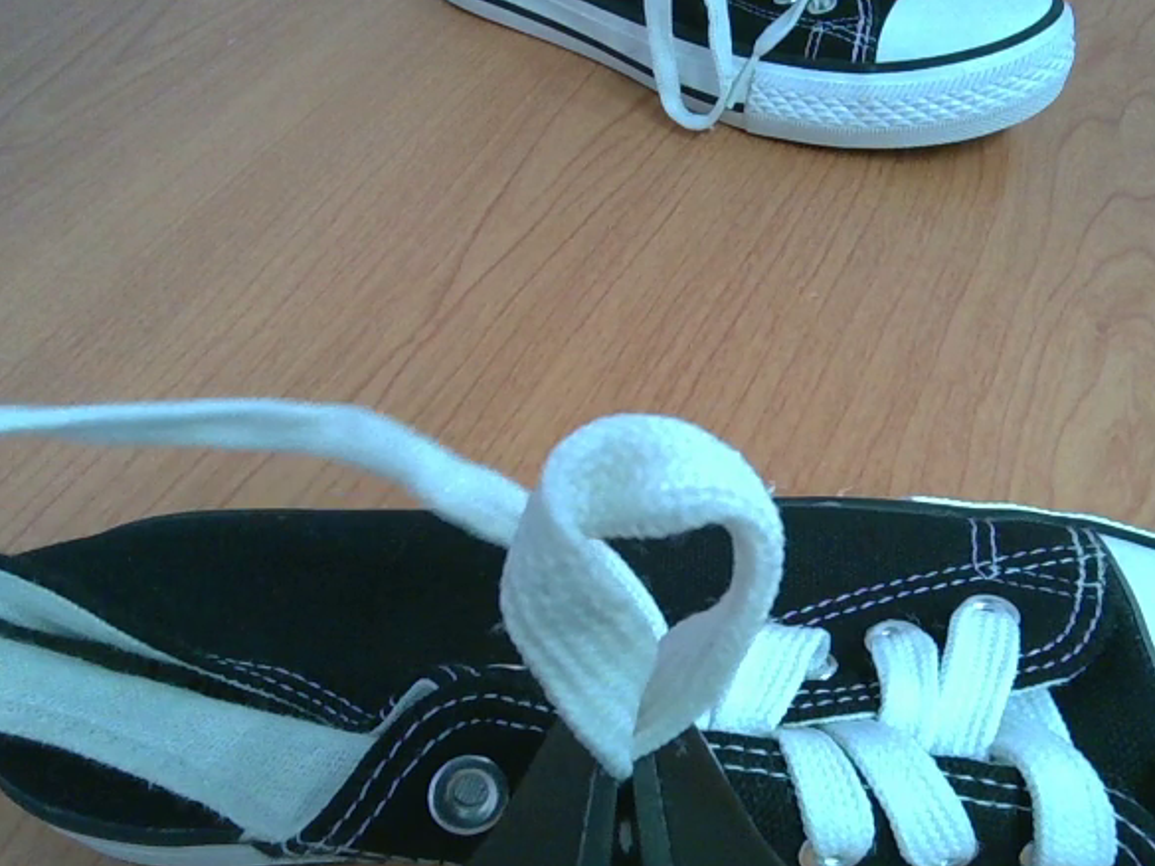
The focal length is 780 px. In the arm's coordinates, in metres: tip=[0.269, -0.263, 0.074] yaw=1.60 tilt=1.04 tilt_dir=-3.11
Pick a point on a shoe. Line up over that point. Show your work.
Shoe: at (991, 708)
Going straight down, the gripper lands at: (627, 743)
Gap right in the picture ≈ 0.053 m
Gap up in the picture ≈ 0.008 m
Picture right, in the arm's axes = (cos(yaw), sin(yaw)) = (cos(1.60), sin(1.60)) = (-0.029, 1.000)
Picture up, in the arm's axes = (-sin(yaw), cos(yaw)) = (-1.000, -0.029)
Move = gap right × picture right + gap up × picture up = 0.053 × (-0.029, 1.000) + 0.008 × (-1.000, -0.029) = (-0.010, 0.053) m
Goal = tip + move = (0.269, -0.263) + (-0.010, 0.053) = (0.259, -0.210) m
Distance to move = √((-0.010)² + 0.053²) = 0.054 m
Lined up already (within 0.02 m)? 0.054 ≥ 0.02, so no
